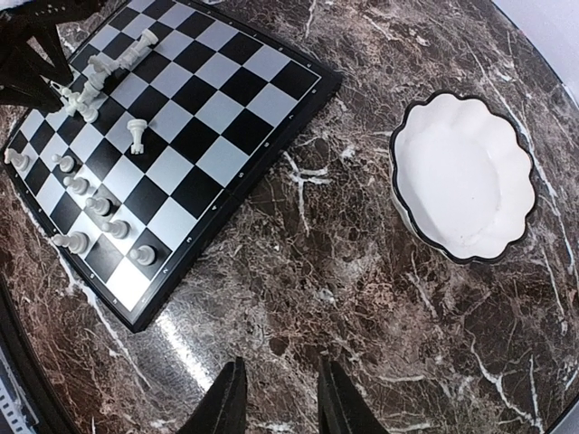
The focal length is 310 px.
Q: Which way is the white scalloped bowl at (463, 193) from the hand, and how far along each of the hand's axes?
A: 159 mm to the right, 3 mm up, 163 mm forward
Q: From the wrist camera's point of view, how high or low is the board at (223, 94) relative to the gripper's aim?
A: 75 mm up
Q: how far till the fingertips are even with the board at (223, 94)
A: 210 mm
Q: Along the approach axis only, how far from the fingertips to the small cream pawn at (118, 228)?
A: 140 mm
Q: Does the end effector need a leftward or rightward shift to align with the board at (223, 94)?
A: left
